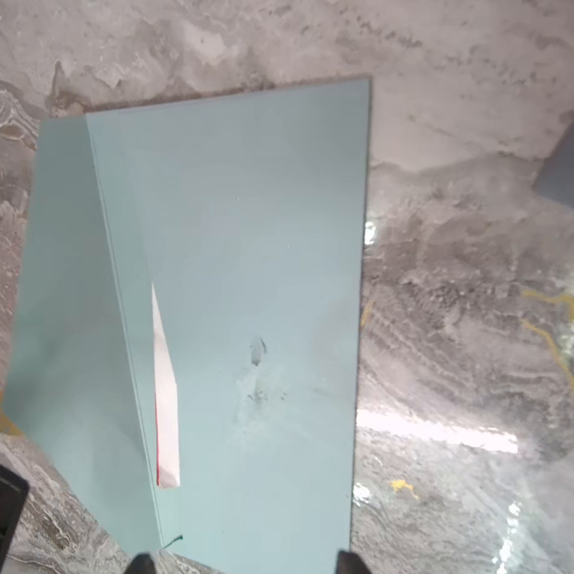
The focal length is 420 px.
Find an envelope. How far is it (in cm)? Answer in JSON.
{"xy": [198, 208], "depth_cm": 16.4}
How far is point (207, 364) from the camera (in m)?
0.190
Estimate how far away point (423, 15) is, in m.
0.114
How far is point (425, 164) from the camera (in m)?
0.127
